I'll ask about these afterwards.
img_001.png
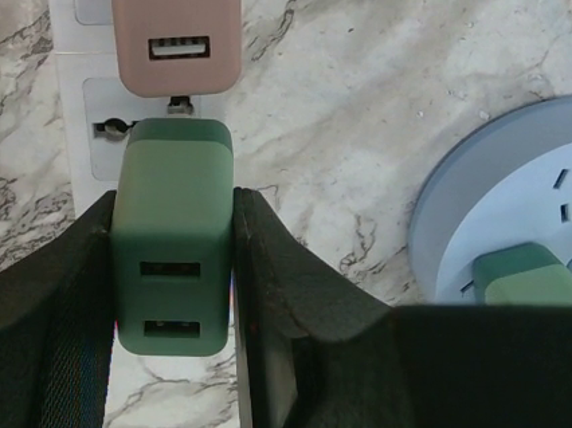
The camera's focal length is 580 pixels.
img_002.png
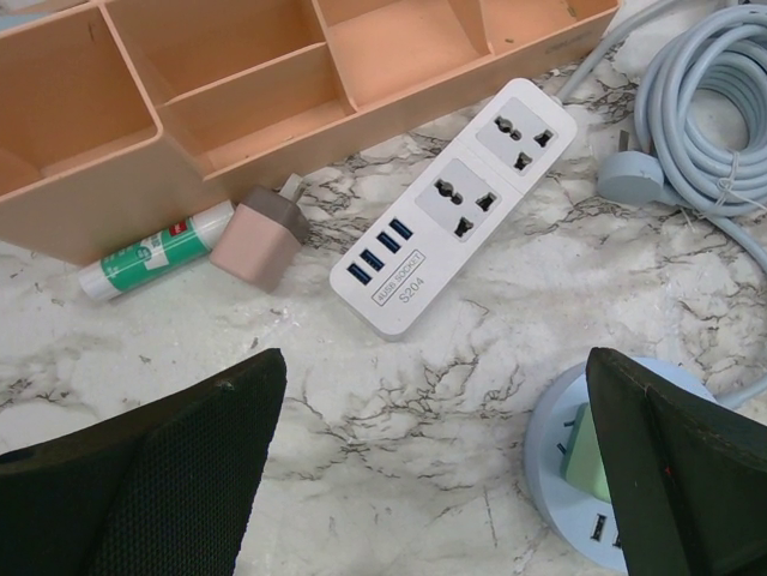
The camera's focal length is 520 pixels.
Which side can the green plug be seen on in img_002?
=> right
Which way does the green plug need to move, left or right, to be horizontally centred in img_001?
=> right
